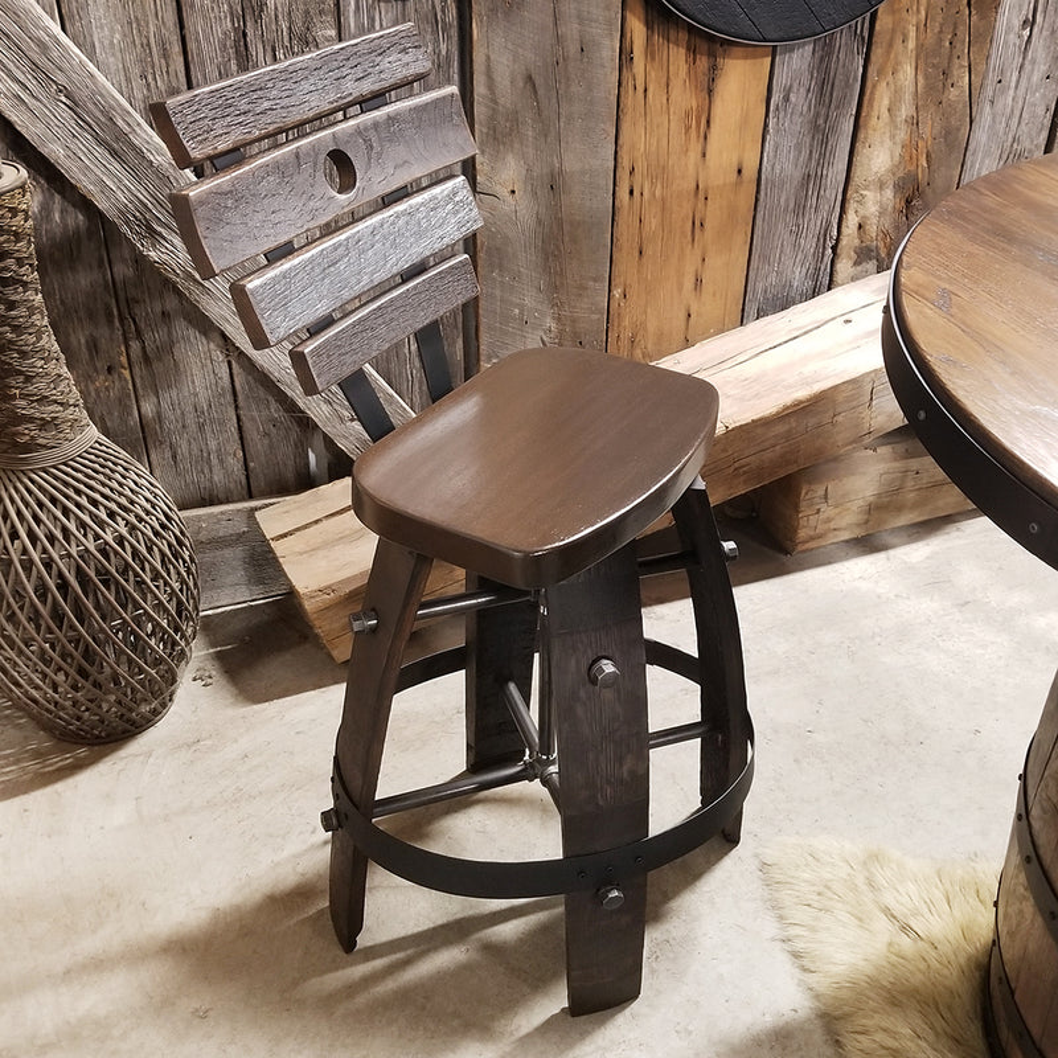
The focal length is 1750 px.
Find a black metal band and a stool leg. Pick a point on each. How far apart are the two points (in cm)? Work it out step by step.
Black metal band: at (537, 870), depth ~ 206.3 cm
Stool leg: at (601, 769), depth ~ 203.8 cm
Difference across the image ~ 14.4 cm
Depth difference = 206.3 - 203.8 = 2.5 cm
Total distance = sqrt(difference across the image**2 + depth difference**2) = sqrt(14.4**2 + 2.5**2) = 14.6 cm
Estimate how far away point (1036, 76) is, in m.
2.966
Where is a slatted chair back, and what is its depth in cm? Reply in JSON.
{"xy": [329, 208], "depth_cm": 203.1}
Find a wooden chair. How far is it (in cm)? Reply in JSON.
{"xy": [479, 503], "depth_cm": 191.8}
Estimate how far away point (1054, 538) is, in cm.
155.0
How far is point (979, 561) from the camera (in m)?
3.030
